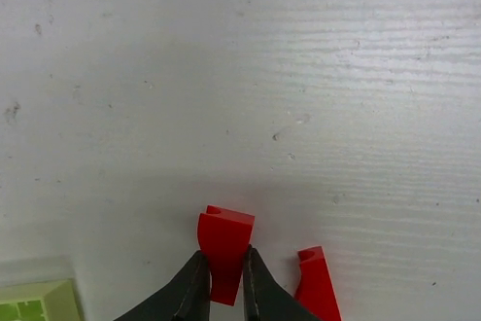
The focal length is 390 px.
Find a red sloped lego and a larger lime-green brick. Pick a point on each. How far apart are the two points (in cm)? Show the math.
Red sloped lego: pixel (224, 230), depth ≈ 14.1 cm
Larger lime-green brick: pixel (48, 303), depth ≈ 14.8 cm
Difference in the image plane ≈ 7.5 cm
Depth difference = 14.8 − 14.1 = 0.7 cm
Total distance = √(difference in the image plane² + depth difference²) = √(7.5² + 0.7²) = 7.5 cm
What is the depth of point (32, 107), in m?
0.16
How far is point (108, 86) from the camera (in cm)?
15.1
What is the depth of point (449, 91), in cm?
13.7
